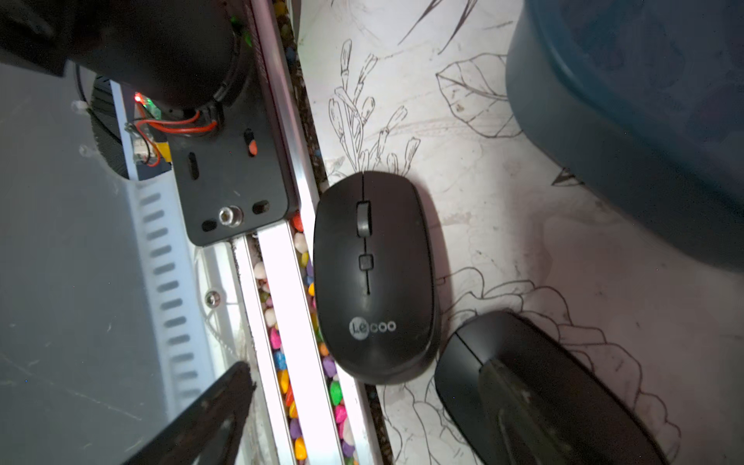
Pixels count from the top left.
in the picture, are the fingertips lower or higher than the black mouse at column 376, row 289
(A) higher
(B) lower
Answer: (B)
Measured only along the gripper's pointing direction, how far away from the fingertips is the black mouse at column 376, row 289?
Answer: 2.6 cm
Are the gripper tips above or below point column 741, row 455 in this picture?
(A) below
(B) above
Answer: (B)
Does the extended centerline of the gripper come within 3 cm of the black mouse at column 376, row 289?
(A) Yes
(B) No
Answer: (A)
